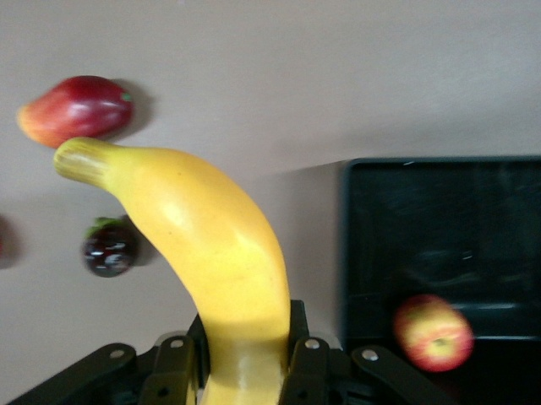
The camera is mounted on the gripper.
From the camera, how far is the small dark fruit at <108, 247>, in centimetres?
Depth: 35 cm.

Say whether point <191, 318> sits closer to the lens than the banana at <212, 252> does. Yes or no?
No

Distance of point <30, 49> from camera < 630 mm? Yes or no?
Yes

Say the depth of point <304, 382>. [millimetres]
It's about 89 mm away.

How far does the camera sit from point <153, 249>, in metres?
It's 0.40 m away.

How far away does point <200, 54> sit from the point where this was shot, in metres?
The camera is 0.35 m from point <200, 54>.

